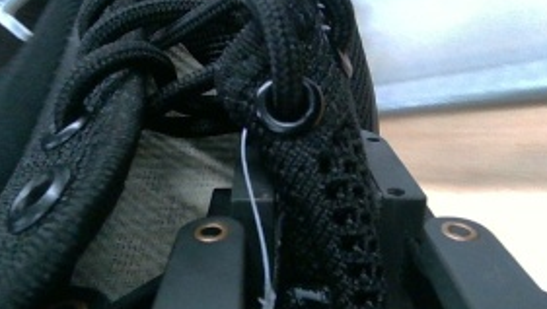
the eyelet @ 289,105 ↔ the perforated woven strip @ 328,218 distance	0.022 m
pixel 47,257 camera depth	0.063 m
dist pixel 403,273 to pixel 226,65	0.053 m
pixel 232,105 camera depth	0.082 m
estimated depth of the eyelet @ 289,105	0.079 m
